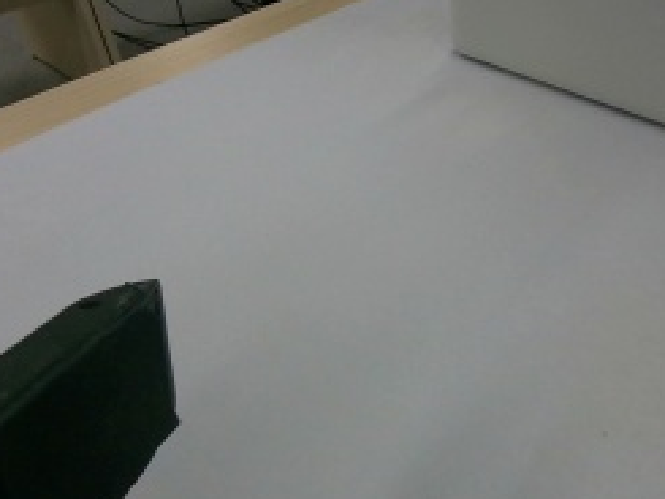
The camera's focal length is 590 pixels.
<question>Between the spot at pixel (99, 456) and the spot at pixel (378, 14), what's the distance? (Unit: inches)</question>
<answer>Somewhere around 19.1 inches.</answer>
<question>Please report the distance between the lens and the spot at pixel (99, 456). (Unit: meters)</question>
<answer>0.073 meters, roughly.</answer>
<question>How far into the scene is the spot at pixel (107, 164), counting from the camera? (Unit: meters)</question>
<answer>That's 0.353 meters.</answer>
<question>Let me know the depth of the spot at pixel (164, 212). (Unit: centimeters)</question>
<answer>Somewhere near 31.5 centimeters.</answer>
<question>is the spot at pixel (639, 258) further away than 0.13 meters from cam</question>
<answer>Yes.</answer>
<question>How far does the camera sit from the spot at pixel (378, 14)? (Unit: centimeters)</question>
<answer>I'd estimate 49.9 centimeters.</answer>
